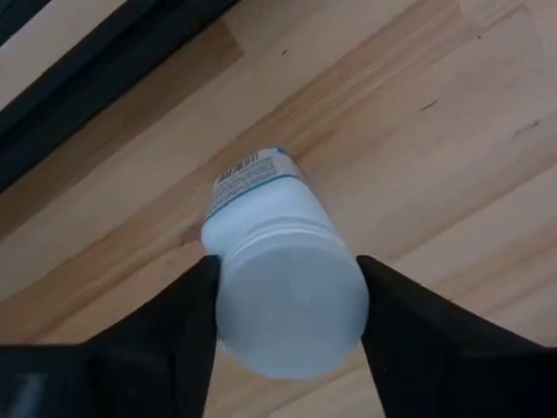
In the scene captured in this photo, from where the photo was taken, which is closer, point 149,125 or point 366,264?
point 366,264

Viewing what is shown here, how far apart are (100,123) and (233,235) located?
9.0cm

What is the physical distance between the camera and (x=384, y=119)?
0.159m

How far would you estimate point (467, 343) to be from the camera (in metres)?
0.063

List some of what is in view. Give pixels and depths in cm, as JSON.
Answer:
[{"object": "white bottle", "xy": [283, 273], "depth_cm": 8.7}]

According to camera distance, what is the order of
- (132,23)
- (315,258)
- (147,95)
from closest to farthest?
(315,258), (132,23), (147,95)

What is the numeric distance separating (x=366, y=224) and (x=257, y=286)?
9.9cm

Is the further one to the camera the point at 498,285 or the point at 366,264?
the point at 498,285

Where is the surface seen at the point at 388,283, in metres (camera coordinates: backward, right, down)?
(-0.088, 0.025, 0.017)

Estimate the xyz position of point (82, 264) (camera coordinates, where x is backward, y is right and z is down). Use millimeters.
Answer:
(-174, -94, 26)

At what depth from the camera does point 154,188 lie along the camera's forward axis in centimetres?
16.4

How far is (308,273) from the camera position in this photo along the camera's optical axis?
0.087 m

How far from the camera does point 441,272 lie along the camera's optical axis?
0.610ft

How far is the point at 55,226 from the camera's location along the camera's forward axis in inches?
6.57

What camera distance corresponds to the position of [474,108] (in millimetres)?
160

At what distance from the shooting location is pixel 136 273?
17.8 centimetres

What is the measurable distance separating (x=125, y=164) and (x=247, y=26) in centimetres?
7.6

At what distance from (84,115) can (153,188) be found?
1.62 inches
